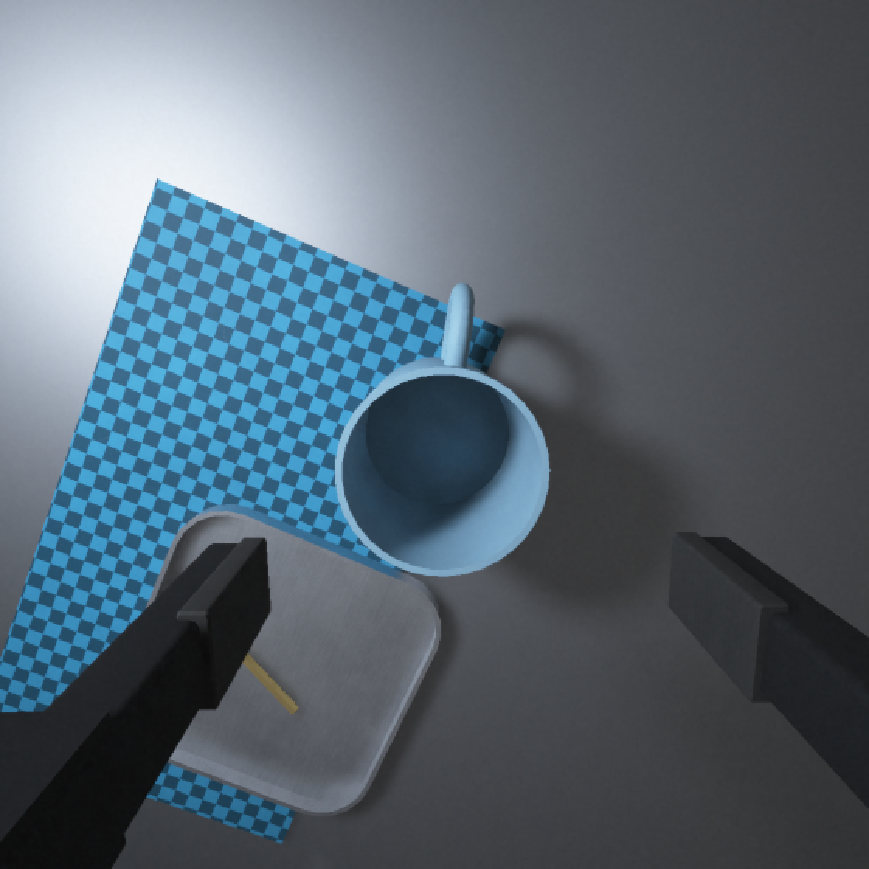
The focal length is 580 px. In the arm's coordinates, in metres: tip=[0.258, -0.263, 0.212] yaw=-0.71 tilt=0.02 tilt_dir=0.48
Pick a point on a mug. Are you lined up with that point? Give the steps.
Mug: at (443, 461)
Going straight down, the gripper lands at: (445, 441)
Error right in the picture ≈ -0.001 m
Error up in the picture ≈ -0.013 m
Picture right, in the arm's axes = (cos(yaw), sin(yaw)) = (cos(-0.71), sin(-0.71)) = (0.758, -0.652)
Picture up, in the arm's axes = (-sin(yaw), cos(yaw)) = (0.652, 0.758)
Move = error right × picture right + error up × picture up = -0.001 × (0.758, -0.652) + (-0.013) × (0.652, 0.758) = (-0.009, -0.009) m
Goal = tip + move = (0.258, -0.263) + (-0.009, -0.009) = (0.249, -0.272) m
Distance to move = √((-0.009)² + (-0.009)²) = 0.013 m
Lined up (within 0.02 m)? 0.013 < 0.02, so yes
